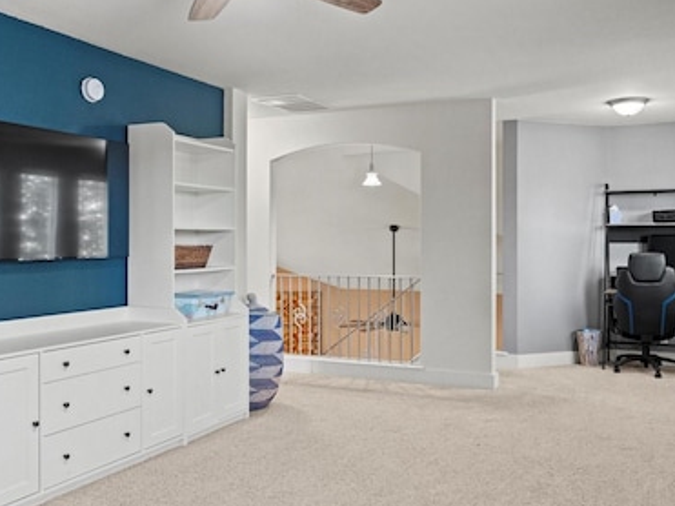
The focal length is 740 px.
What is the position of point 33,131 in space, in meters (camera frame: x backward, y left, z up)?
(-3.97, 1.60, 0.64)

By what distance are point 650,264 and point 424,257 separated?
208cm

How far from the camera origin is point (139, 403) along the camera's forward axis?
424cm

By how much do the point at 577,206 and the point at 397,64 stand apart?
3.34m

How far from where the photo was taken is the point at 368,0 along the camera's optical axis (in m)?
2.97

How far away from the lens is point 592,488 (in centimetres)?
371

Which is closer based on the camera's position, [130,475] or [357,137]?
[130,475]

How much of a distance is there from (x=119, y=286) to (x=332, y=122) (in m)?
2.89

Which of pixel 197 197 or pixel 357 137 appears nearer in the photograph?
pixel 197 197

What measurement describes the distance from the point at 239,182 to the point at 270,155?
5.86 feet

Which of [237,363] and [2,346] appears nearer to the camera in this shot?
[2,346]

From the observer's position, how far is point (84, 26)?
4182 mm

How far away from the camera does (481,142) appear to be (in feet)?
20.5

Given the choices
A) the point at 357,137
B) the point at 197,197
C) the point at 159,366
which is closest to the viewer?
the point at 159,366

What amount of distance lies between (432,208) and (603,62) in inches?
79.4

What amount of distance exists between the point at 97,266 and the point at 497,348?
4697mm

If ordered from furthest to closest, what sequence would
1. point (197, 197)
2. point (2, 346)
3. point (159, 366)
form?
point (197, 197), point (159, 366), point (2, 346)

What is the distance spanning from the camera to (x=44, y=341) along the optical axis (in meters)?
3.87

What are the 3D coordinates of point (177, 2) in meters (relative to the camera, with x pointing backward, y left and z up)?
(-3.77, 0.81, 1.27)

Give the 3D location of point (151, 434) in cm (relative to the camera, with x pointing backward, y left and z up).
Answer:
(-433, 108, -105)

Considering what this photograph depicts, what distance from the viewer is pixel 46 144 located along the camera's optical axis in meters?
4.04

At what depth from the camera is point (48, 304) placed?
4.28 meters

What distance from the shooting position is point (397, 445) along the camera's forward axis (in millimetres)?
4545
